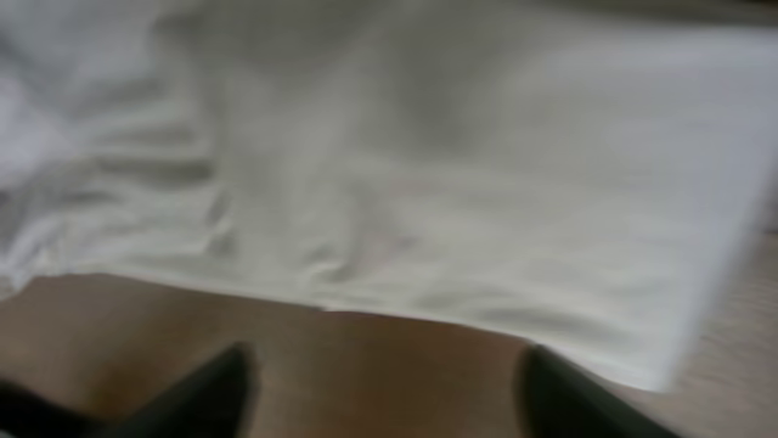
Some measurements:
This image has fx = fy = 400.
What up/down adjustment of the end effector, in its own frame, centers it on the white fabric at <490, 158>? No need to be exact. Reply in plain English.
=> The gripper's vertical error to the white fabric at <490, 158>, expressed in its own frame, is 0.03m up.
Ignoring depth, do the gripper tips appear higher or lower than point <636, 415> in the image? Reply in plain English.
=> In the image, the gripper tips appear higher than point <636, 415>.
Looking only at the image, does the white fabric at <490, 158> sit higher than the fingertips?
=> Yes.
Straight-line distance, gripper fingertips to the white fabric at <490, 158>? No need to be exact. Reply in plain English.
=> Straight-line range from the fingertips to the white fabric at <490, 158>: 0.10m.
